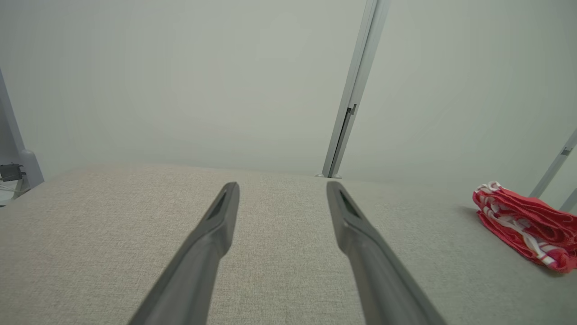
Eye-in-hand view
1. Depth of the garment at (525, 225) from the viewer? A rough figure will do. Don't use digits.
Three hundred sixty-five millimetres
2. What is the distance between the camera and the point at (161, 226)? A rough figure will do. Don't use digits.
Two hundred eighty-three millimetres
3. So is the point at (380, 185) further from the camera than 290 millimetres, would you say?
Yep
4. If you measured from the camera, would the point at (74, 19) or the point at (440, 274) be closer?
The point at (440, 274)
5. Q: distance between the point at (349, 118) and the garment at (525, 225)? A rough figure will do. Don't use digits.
Five hundred twenty-three millimetres
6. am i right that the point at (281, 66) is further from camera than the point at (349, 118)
Nope
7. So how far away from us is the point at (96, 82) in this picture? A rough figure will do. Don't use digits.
Five hundred eighty-five millimetres
